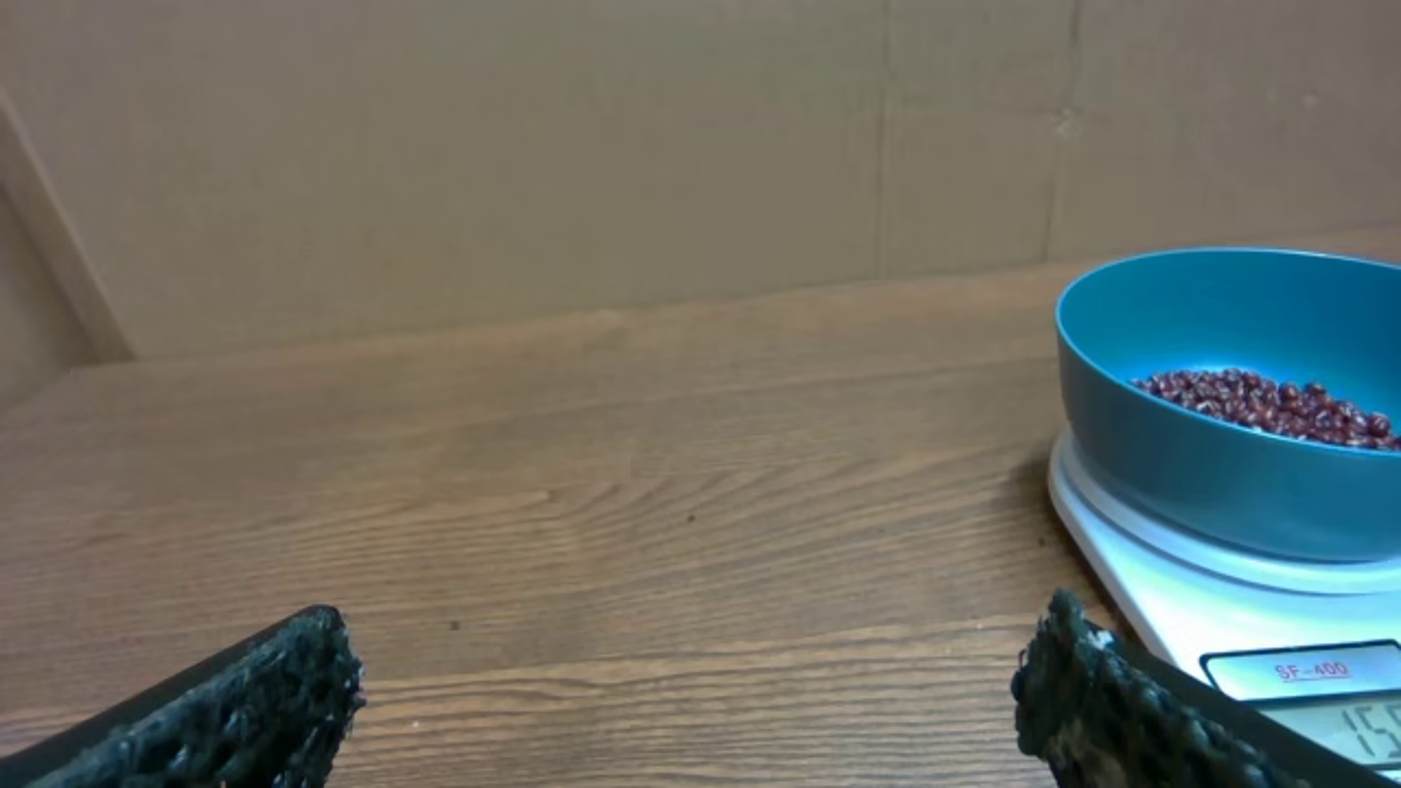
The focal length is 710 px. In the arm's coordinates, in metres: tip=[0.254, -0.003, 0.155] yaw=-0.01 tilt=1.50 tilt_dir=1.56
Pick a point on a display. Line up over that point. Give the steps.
Display: at (1349, 723)
Going straight down, the gripper lands: below the image
Error right in the image ≈ 0.196 m
Error up in the image ≈ 0.078 m
Image right, in the arm's axes = (cos(yaw), sin(yaw)) = (cos(-0.01), sin(-0.01)) = (1.000, -0.010)
Image up, in the arm's axes = (-sin(yaw), cos(yaw)) = (0.010, 1.000)
Move = error right × image right + error up × image up = 0.196 × (1.000, -0.010) + 0.078 × (0.010, 1.000) = (0.197, 0.076) m
New position = tip + move = (0.254, -0.003) + (0.197, 0.076) = (0.451, 0.073) m
Distance to move = √(0.197² + 0.076²) = 0.211 m
Lined up before the move (within 0.02 m)? 0.211 ≥ 0.02, so no
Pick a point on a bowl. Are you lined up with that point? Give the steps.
Bowl: at (1281, 314)
Going straight down, the gripper lands: below the image
Error right in the image ≈ 0.269 m
Error up in the image ≈ 0.244 m
Image right, in the arm's axes = (cos(yaw), sin(yaw)) = (cos(-0.01), sin(-0.01)) = (1.000, -0.010)
Image up, in the arm's axes = (-sin(yaw), cos(yaw)) = (0.010, 1.000)
Move = error right × image right + error up × image up = 0.269 × (1.000, -0.010) + 0.244 × (0.010, 1.000) = (0.271, 0.241) m
New position = tip + move = (0.254, -0.003) + (0.271, 0.241) = (0.525, 0.238) m
Distance to move = √(0.271² + 0.241²) = 0.363 m
Lined up (within 0.02 m)? 0.363 ≥ 0.02, so no
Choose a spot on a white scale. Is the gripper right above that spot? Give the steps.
White scale: at (1272, 624)
Going straight down, the gripper lands: below the image
Error right in the image ≈ 0.196 m
Error up in the image ≈ 0.114 m
Image right, in the arm's axes = (cos(yaw), sin(yaw)) = (cos(-0.01), sin(-0.01)) = (1.000, -0.010)
Image up, in the arm's axes = (-sin(yaw), cos(yaw)) = (0.010, 1.000)
Move = error right × image right + error up × image up = 0.196 × (1.000, -0.010) + 0.114 × (0.010, 1.000) = (0.197, 0.112) m
New position = tip + move = (0.254, -0.003) + (0.197, 0.112) = (0.451, 0.109) m
Distance to move = √(0.197² + 0.112²) = 0.227 m
Lined up (within 0.02 m)? 0.227 ≥ 0.02, so no
